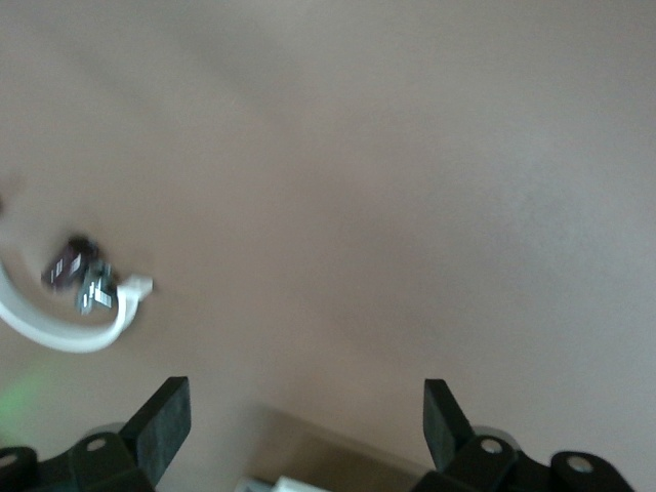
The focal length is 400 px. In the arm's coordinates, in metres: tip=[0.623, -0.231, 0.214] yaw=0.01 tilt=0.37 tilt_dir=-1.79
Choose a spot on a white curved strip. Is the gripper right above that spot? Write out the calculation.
White curved strip: at (51, 332)
Where the gripper would land: (339, 215)
Offset right in the image ≈ -0.326 m
Offset up in the image ≈ -0.142 m
Image right, in the arm's axes = (cos(yaw), sin(yaw)) = (cos(0.01), sin(0.01)) = (1.000, 0.010)
Image up, in the arm's axes = (-sin(yaw), cos(yaw)) = (-0.010, 1.000)
Move = offset right * image right + offset up * image up = -0.326 * (1.000, 0.010) + (-0.142) * (-0.010, 1.000) = (-0.325, -0.145) m
New position = tip + move = (0.623, -0.231) + (-0.325, -0.145) = (0.298, -0.376) m
Distance to move = sqrt((-0.325)^2 + (-0.145)^2) = 0.356 m
Lined up (within 0.02 m)? 0.356 >= 0.02, so no
